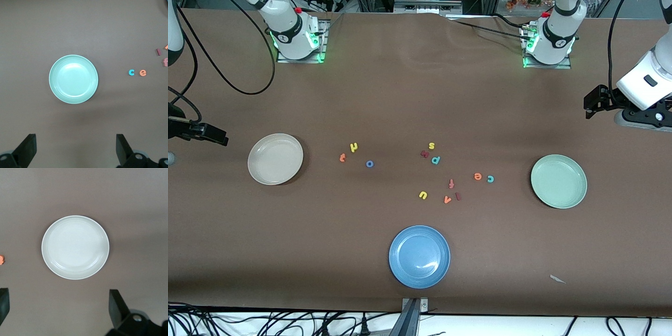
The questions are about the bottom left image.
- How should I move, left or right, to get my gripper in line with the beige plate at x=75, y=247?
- Right
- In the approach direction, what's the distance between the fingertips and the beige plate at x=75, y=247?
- ~354 millimeters
